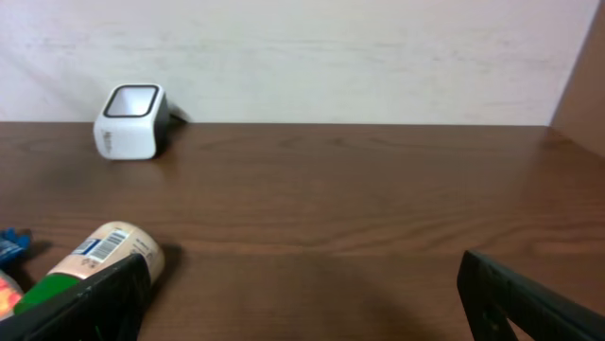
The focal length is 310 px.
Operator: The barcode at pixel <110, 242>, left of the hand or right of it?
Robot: Left, judging by the image.
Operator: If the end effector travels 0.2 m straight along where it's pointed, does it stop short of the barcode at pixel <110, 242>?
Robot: no
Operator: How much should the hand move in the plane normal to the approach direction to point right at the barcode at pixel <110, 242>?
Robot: Move the gripper 0.148 m to the left and 0.079 m down.
